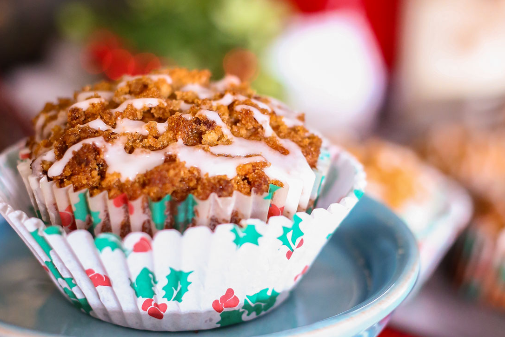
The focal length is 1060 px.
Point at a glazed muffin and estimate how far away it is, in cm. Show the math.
Pixel: (169, 156)
Edge pixels: (22, 161), (325, 151)
Apparent span = sqrt((325 - 22)^2 + (161 - 151)^2) = 303 px
Actual span ≈ 6.8 cm
Distance = focal length * actual span / apparent span = 1060 * 6.8 / 303 = 23.8 cm
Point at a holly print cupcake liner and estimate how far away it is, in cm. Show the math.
Pixel: (177, 256)
Edge pixels: (36, 256), (317, 252)
Apparent span = sqrt((317 - 36)^2 + (256 - 252)^2) = 281 px
Actual span ≈ 6.3 cm
Distance = focal length * actual span / apparent span = 1060 * 6.3 / 281 = 23.8 cm
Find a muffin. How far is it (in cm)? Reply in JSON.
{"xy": [174, 199], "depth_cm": 22.8}
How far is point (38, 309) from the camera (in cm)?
25.1
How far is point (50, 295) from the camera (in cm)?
25.8
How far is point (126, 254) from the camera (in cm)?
22.7
